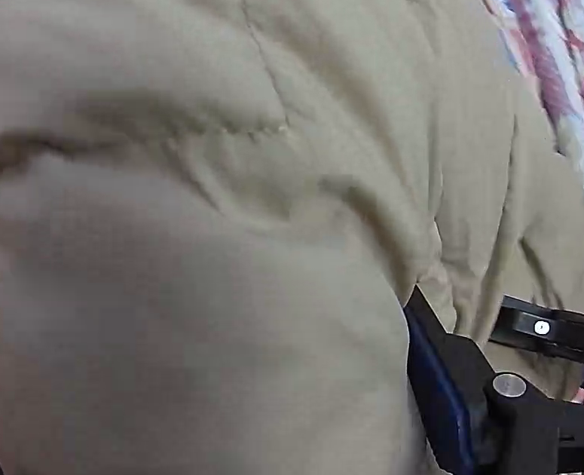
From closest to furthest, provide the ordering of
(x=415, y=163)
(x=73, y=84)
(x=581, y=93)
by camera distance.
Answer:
(x=73, y=84) < (x=415, y=163) < (x=581, y=93)

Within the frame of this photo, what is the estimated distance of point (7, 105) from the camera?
58mm

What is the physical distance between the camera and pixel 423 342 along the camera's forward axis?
0.303ft

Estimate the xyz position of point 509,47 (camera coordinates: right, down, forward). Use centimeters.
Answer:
(36.2, -29.5, 65.3)

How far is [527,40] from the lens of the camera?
76.4 cm

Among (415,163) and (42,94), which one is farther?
(415,163)

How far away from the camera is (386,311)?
0.079m

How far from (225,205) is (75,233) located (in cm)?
2.2

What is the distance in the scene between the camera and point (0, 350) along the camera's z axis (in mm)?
59

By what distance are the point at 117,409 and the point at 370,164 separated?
0.054m

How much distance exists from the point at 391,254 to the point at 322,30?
40 millimetres

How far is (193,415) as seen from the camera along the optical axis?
6.3 centimetres

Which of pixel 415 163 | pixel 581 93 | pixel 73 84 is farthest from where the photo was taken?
pixel 581 93

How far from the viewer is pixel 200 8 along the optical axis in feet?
0.206

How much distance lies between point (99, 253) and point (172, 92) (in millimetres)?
24

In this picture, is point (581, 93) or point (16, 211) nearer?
point (16, 211)

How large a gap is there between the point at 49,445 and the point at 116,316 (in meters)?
0.025

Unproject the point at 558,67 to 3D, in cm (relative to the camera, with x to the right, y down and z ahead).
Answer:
(50.6, -29.6, 72.6)

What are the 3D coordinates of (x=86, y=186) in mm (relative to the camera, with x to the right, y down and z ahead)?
(-28, -6, 60)

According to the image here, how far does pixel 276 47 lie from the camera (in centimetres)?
6.8

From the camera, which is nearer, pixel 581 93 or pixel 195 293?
pixel 195 293

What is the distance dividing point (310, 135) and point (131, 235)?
3.0 centimetres

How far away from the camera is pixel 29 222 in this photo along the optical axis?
60 mm
